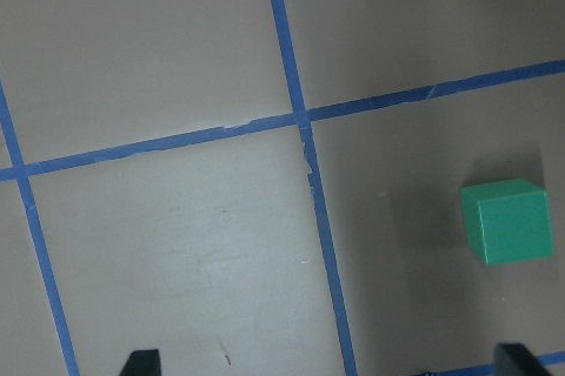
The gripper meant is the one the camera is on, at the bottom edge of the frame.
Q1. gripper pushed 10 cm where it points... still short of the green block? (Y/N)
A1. Y

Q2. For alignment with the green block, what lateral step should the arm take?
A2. Maybe 14.6 cm right.

